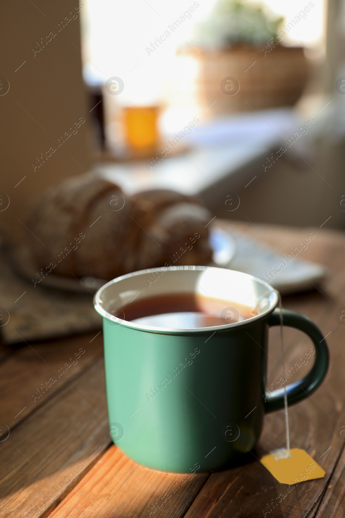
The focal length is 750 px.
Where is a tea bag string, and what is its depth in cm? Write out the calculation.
Pixel: (284, 371)
Edge pixels: (279, 293), (287, 456)
Apparent size = √((287 − 279)² + (456 − 293)²) = 163 px
True size ≈ 8.0 cm
Depth = focal length × true size ÷ apparent size = 750 × 8.0 ÷ 163 = 36.8 cm
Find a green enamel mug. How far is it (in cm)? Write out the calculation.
Pixel: (195, 372)
Edge pixels: (118, 446), (275, 291)
Apparent size = √((275 − 118)² + (446 − 291)²) = 221 px
True size ≈ 10.1 cm
Depth = focal length × true size ÷ apparent size = 750 × 10.1 ÷ 221 = 34.3 cm
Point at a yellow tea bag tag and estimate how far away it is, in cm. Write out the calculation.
Pixel: (292, 466)
Edge pixels: (261, 461), (325, 472)
Apparent size = √((325 − 261)² + (472 − 461)²) = 65 px
True size ≈ 3.1 cm
Depth = focal length × true size ÷ apparent size = 750 × 3.1 ÷ 65 = 35.8 cm
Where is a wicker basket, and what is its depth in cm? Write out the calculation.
Pixel: (252, 78)
Edge pixels: (199, 82), (308, 73)
Apparent size = √((308 − 199)² + (82 − 73)²) = 109 px
True size ≈ 19.0 cm
Depth = focal length × true size ÷ apparent size = 750 × 19.0 ÷ 109 = 130.7 cm
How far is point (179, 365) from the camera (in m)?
0.329
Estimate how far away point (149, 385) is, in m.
0.335
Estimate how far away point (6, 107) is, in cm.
61.0
